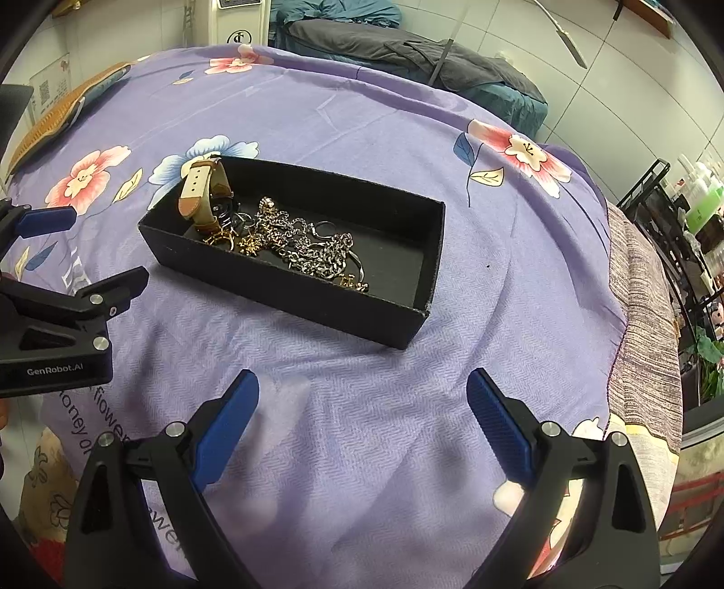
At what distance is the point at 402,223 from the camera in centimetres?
20.0

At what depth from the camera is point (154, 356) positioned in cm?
14.0

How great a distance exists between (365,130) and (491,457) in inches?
13.81

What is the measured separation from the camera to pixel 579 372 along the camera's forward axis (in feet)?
0.563

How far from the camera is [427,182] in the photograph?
0.257 meters

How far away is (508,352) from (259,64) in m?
0.678

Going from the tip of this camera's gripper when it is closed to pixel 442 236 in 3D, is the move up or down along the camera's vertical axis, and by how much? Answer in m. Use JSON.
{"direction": "up", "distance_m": 0.070}

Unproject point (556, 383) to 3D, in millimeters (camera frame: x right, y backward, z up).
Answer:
(141, -157, -64)

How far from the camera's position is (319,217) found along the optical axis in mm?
213

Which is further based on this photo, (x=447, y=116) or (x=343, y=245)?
(x=447, y=116)

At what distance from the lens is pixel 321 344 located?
15.8 cm

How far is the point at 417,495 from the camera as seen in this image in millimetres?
111

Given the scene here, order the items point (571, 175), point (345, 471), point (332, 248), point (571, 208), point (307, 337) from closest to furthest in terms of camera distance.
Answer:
point (345, 471)
point (307, 337)
point (332, 248)
point (571, 208)
point (571, 175)

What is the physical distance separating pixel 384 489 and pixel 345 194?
18.9 cm

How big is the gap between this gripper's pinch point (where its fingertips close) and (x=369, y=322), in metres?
0.027

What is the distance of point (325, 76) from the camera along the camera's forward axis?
0.376 m

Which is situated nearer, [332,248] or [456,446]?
[456,446]

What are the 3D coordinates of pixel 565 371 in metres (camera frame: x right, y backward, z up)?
(0.158, -0.166, -0.060)

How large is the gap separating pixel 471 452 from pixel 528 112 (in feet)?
3.483

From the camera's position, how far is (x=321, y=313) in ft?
0.503

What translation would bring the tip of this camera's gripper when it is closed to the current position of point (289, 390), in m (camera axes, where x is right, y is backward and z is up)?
(-0.039, -0.011, -0.016)

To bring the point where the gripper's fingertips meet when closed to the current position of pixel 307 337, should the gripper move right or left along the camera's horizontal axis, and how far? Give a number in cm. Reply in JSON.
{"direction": "left", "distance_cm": 3.2}

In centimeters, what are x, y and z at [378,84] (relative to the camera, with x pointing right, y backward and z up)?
(2.9, -37.3, 35.4)

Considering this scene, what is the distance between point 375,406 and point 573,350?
181mm

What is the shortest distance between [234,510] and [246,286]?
0.129 meters

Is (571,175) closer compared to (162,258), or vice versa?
(162,258)

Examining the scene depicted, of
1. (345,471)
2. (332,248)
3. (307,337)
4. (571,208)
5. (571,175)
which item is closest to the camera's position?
(345,471)
